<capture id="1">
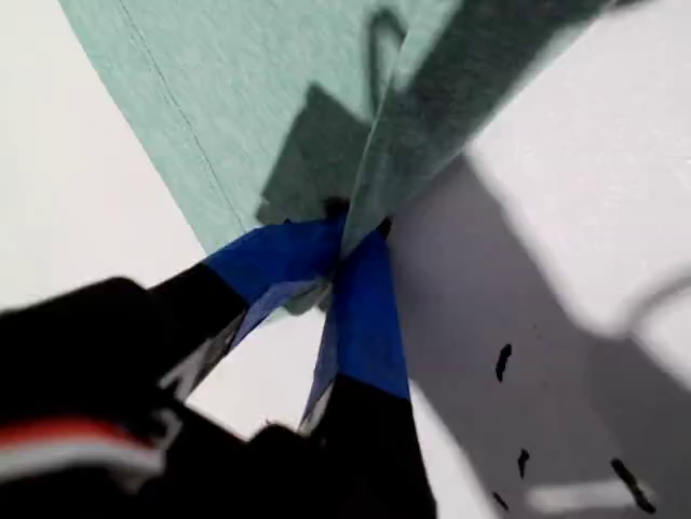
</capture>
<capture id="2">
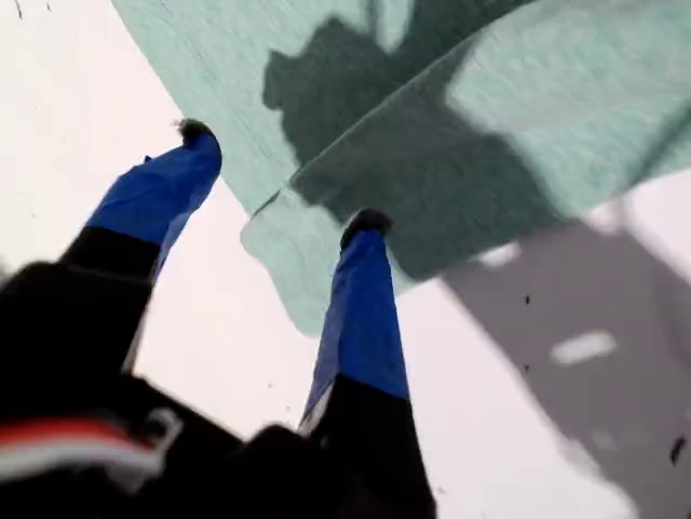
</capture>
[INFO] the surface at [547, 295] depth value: 15.4 centimeters.
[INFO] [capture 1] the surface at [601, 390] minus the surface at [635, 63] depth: 2.9 centimeters.
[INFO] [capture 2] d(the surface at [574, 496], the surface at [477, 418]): 4.2 centimeters.
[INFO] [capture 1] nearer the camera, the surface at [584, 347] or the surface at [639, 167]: The surface at [639, 167].
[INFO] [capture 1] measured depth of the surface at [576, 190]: 9.4 centimeters.
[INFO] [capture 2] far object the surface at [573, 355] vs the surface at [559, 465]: The surface at [559, 465].
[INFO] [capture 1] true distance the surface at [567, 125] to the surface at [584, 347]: 4.5 centimeters.
